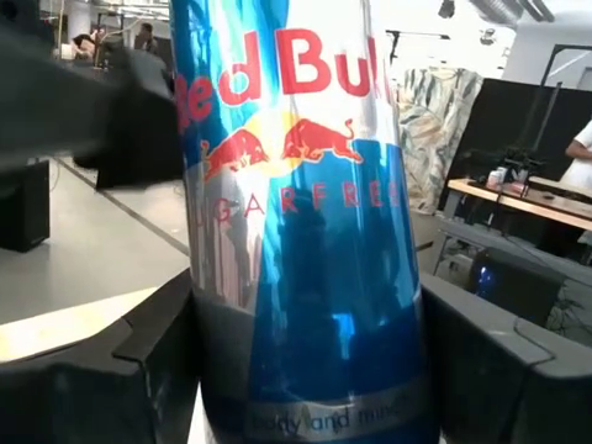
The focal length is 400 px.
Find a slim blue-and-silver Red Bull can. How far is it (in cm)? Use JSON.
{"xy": [305, 278], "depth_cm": 7.5}
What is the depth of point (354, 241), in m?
0.08
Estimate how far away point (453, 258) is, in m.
3.37
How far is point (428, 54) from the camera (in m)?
4.60
